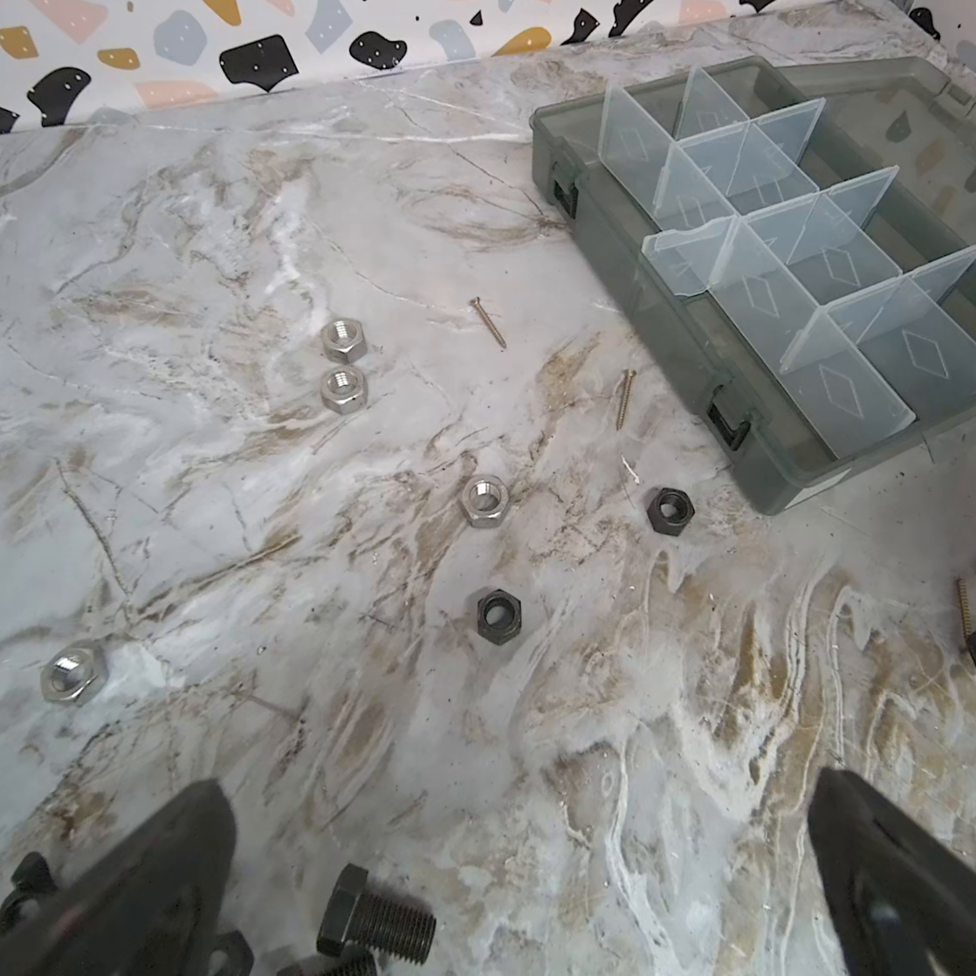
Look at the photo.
lateral gap to the black hex bolt located at column 377, row 922 (centimeters) = left: 5.2
lateral gap to the organiser box located at column 642, row 309 (centimeters) = right: 7.5
fingertip plane to the black hex bolt located at column 377, row 922 (centimeters) = 6.4
